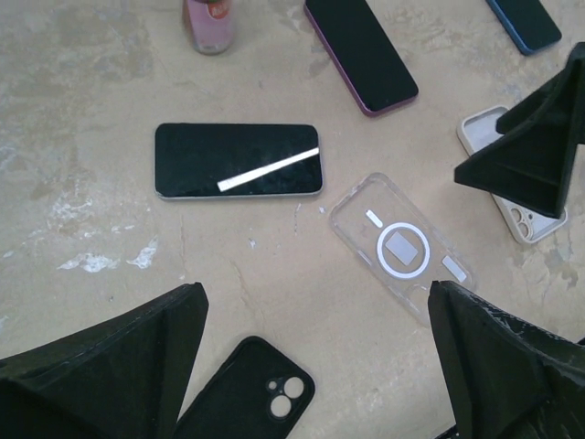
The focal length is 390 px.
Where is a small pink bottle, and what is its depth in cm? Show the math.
Pixel: (208, 22)
Endpoints: (186, 27), (233, 27)
Size in the image = 233 - 186 = 47 px
Physical size: about 4.0 cm
Depth = focal length * physical size / size in the image = 390 * 4.0 / 47 = 33.2 cm
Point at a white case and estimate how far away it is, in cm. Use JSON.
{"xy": [531, 226], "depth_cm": 42.4}
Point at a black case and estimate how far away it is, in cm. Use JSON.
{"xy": [227, 413], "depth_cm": 30.5}
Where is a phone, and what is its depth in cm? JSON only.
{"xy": [356, 41], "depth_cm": 41.2}
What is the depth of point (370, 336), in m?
0.35
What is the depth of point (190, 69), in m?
0.37
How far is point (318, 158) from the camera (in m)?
0.37
